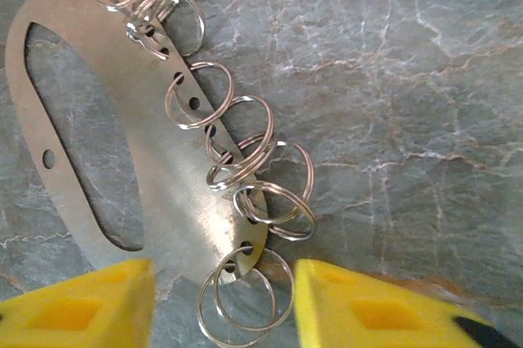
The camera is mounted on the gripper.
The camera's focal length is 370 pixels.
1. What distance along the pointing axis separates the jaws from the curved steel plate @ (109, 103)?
Approx. 58 millimeters.
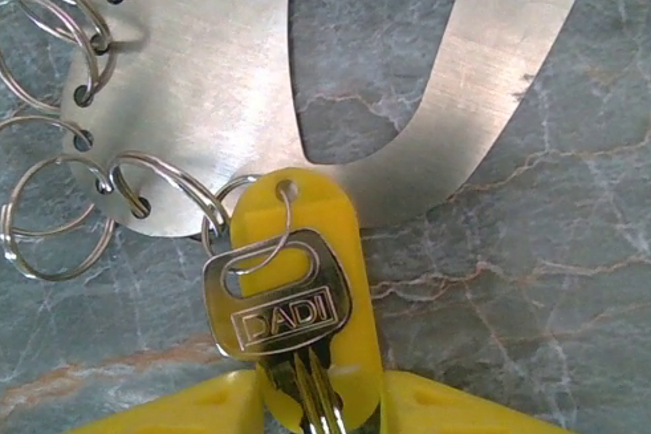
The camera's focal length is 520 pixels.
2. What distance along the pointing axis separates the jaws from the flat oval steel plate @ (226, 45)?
Approx. 31 millimeters.
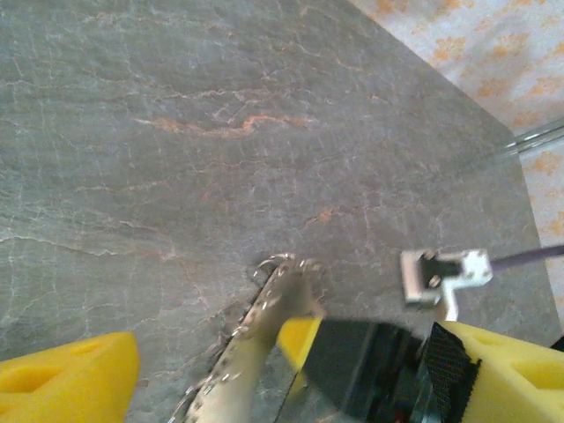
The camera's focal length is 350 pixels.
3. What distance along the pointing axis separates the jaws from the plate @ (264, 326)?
Approx. 133 millimeters.
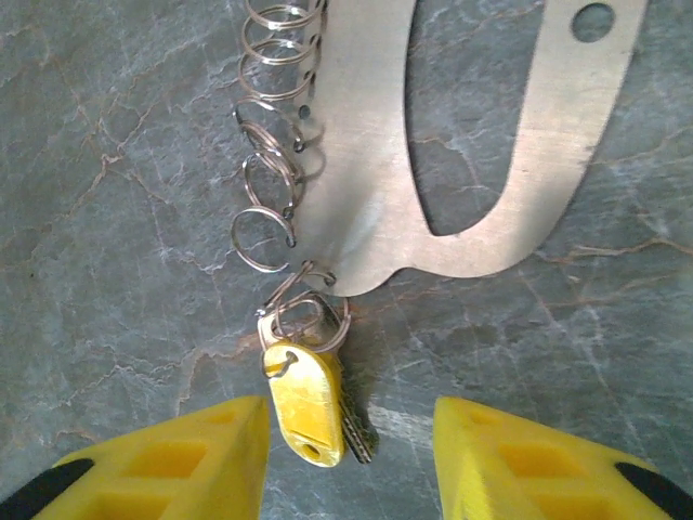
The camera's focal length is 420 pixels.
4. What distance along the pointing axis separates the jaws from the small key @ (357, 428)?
Approx. 21 millimeters.
